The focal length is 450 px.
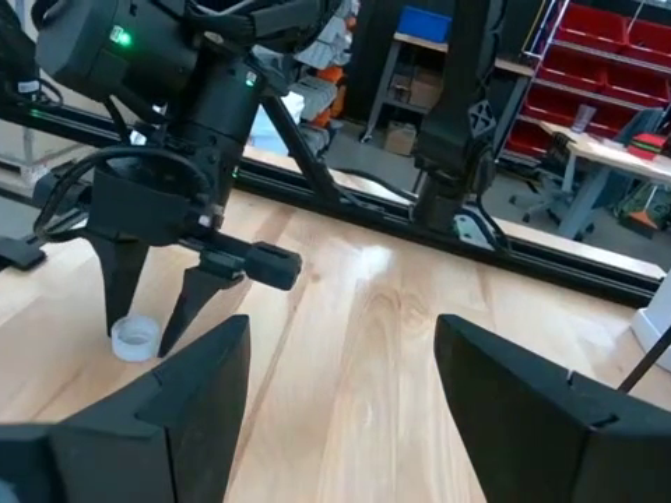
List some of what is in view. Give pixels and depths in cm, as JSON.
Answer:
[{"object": "table", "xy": [338, 350], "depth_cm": 36.9}]

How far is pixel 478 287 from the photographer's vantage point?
53.0 cm

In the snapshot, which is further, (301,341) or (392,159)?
(392,159)

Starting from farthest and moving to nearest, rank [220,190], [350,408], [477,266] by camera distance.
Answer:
1. [477,266]
2. [350,408]
3. [220,190]

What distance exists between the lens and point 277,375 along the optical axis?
0.325 metres

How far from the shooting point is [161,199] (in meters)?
0.230

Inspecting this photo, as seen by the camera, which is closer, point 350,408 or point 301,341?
point 350,408

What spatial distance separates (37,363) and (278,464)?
16.7cm

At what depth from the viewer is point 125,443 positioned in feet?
0.149

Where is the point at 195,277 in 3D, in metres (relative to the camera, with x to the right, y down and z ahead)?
(-0.089, 0.016, 0.281)

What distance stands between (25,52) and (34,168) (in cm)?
178.0

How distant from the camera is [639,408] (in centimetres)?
6.5

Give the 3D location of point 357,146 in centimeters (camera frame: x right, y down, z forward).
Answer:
(17.7, -90.8, 393.9)

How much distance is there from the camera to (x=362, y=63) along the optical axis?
4154 millimetres

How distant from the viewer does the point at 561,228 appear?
279.2 centimetres

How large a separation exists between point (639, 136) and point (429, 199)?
2.414 meters

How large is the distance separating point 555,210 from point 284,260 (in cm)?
370.8

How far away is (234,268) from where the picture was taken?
276mm
